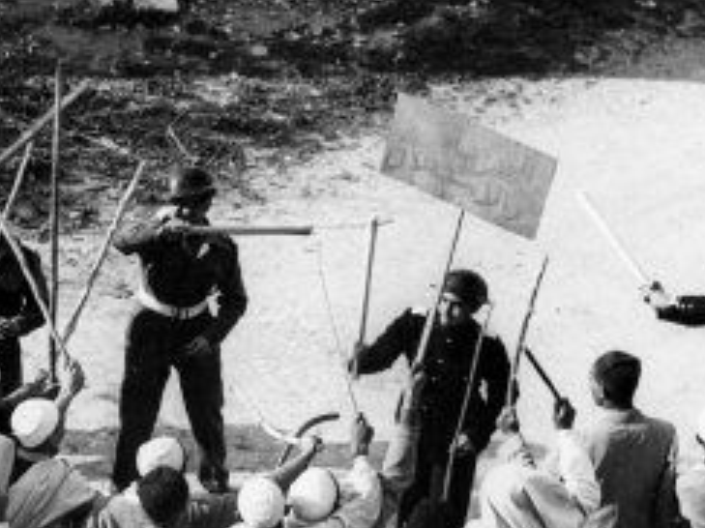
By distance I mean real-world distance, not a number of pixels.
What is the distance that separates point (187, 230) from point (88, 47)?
5.86m

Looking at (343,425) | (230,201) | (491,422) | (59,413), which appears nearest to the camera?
(59,413)

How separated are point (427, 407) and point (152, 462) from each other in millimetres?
2076

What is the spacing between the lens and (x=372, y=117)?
45.1ft

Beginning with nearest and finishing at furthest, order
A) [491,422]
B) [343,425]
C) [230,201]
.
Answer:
[491,422], [343,425], [230,201]

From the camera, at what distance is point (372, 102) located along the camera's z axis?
549 inches

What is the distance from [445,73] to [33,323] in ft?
20.3

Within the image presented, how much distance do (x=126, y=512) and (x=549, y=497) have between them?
4.91 ft

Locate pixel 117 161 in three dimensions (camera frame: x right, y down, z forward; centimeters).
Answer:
(-152, -67, 1261)

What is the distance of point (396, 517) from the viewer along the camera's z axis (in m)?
8.27

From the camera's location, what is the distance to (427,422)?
27.7 feet

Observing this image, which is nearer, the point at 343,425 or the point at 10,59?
the point at 343,425

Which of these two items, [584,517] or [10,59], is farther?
[10,59]

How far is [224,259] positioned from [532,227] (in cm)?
165

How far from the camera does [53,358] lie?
8.49 metres

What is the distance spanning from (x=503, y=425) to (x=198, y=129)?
6020mm

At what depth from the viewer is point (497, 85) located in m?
14.5

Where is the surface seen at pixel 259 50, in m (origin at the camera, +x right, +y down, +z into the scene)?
(-0.69, -1.57, 14.50)

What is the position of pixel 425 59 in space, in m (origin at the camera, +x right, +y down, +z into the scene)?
(0.53, -1.51, 14.65)

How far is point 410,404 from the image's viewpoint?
8330mm

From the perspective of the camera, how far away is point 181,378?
9231 mm

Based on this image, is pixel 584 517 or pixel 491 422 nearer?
pixel 584 517

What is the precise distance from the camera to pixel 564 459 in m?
7.28
